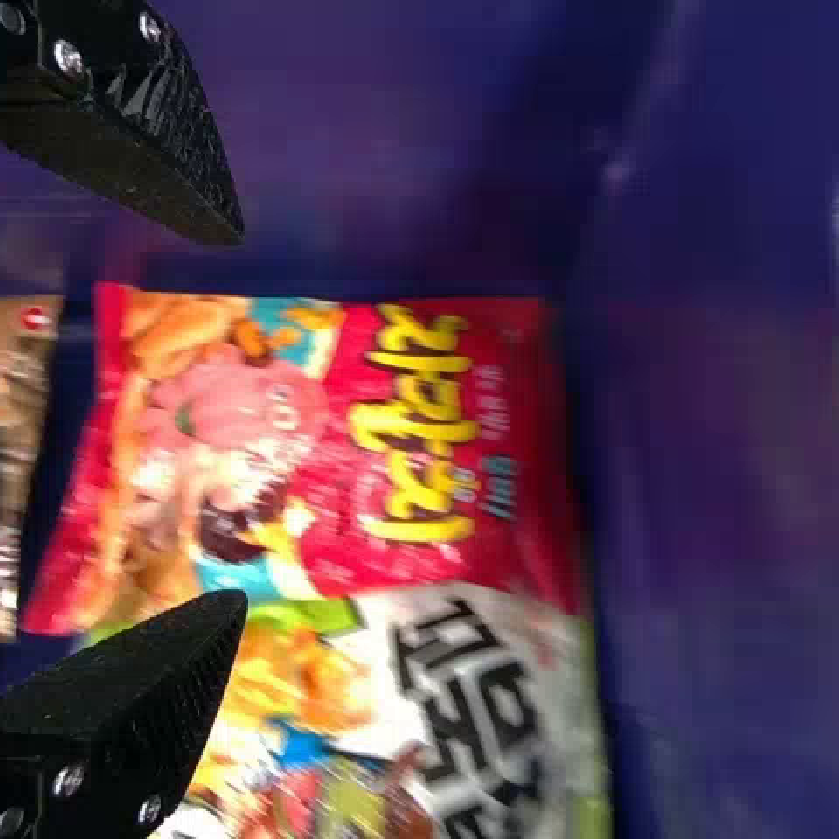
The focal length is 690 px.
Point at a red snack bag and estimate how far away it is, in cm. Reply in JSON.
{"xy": [284, 446], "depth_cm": 30.9}
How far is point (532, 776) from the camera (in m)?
0.296
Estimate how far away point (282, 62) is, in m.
0.247
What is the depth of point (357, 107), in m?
0.269
